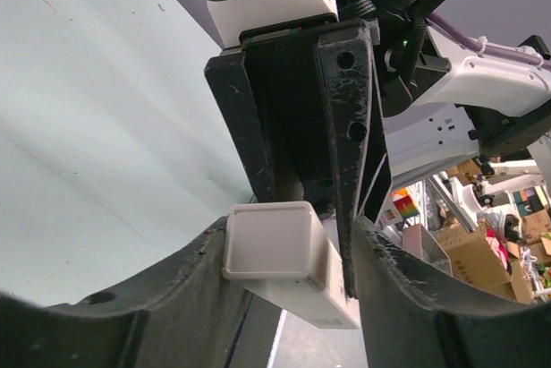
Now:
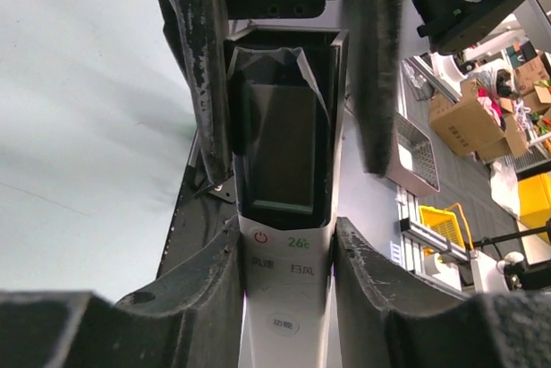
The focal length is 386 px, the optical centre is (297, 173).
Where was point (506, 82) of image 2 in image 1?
[514, 228]
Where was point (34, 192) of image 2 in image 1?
[116, 214]
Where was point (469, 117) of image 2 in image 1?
[476, 255]
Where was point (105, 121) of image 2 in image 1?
[183, 169]
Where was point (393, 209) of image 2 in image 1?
hidden
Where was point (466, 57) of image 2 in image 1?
[485, 191]
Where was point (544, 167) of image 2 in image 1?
hidden
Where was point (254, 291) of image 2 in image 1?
moved
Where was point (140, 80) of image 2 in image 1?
[216, 144]
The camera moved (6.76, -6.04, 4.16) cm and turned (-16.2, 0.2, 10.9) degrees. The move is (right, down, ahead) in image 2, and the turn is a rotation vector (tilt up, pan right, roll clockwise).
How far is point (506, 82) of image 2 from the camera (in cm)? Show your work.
Same point in image 1: (514, 228)
Lens distortion: small
With the camera's turn undone = (514, 228) rotated by (16.2, -0.2, -10.9) degrees = (512, 76)
Parallax in x = 512 - 506 = 6 px, too small to triangulate
Depth ~ 331.4 cm
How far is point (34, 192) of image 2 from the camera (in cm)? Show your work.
Same point in image 1: (116, 214)
Lens distortion: small
With the camera's turn undone = (116, 214) rotated by (16.2, -0.2, -10.9) degrees = (115, 139)
Parallax in x = 115 - 34 = 81 px
Pixels from centre = 115 - 297 = -182 px
Depth = (focal length * move right - pixels from centre * move ahead) / parallax = (386 * 6.76 - (-182) * 4.16) / 81 = (2609.36 - (-757.12)) / 81 = 3366.48 / 81 = 41.6 cm
